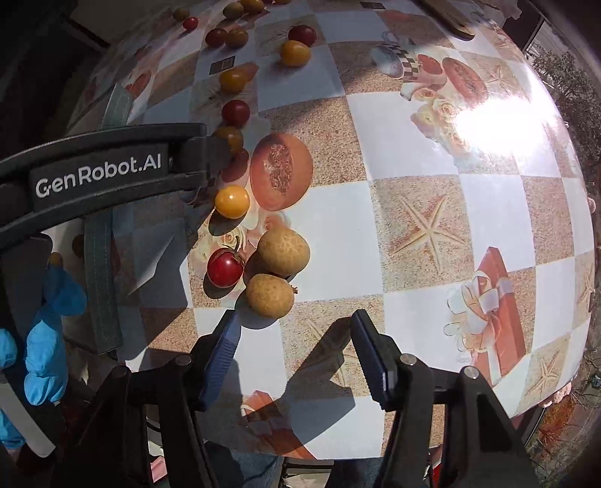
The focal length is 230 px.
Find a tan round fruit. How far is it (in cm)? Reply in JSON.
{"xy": [284, 251], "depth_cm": 11.5}
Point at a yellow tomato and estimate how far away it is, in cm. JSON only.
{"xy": [232, 200], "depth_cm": 12.9}
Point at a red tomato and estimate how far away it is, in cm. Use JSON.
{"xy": [236, 110], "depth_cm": 12.9}
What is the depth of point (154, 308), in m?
0.161
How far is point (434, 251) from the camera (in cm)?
11.7
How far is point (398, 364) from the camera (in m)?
0.072
